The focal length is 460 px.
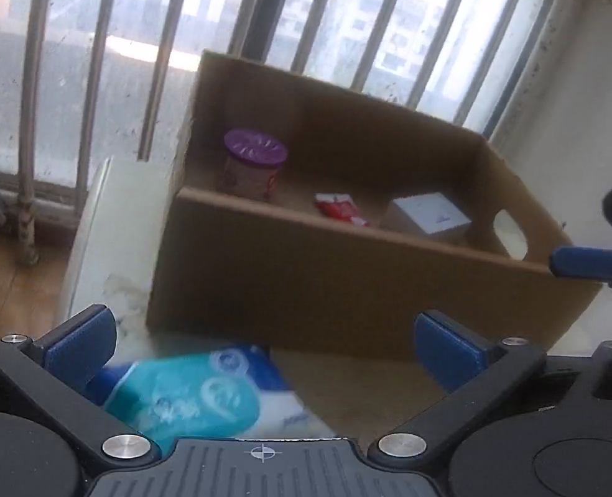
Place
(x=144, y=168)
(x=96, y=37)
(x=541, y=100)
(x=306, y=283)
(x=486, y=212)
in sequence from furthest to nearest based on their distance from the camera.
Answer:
(x=541, y=100)
(x=96, y=37)
(x=486, y=212)
(x=144, y=168)
(x=306, y=283)

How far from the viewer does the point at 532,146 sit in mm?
914

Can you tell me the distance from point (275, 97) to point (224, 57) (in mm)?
69

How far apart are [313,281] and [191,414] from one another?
0.11 meters

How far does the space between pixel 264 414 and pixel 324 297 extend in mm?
87

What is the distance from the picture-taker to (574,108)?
31.47 inches

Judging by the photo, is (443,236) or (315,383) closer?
(315,383)

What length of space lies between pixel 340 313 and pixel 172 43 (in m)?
0.61

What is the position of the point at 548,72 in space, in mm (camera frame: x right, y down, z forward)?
(508, -349, 830)

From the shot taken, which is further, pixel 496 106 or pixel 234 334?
pixel 496 106

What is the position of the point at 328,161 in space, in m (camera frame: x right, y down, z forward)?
(0.026, -0.099, 0.532)

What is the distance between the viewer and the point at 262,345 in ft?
1.01

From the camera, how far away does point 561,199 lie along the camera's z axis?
833 millimetres

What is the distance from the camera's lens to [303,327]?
299 mm

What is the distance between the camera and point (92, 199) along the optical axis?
365 mm

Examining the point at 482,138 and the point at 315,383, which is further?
the point at 482,138

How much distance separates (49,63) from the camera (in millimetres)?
681

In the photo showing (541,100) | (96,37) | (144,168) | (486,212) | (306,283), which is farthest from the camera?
(541,100)

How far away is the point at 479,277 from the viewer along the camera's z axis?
0.982 feet

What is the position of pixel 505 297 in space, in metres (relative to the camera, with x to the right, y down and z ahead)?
(0.144, 0.038, 0.319)

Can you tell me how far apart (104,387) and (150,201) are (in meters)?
0.23

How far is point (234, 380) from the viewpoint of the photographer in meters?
0.23

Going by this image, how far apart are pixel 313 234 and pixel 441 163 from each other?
0.36 metres
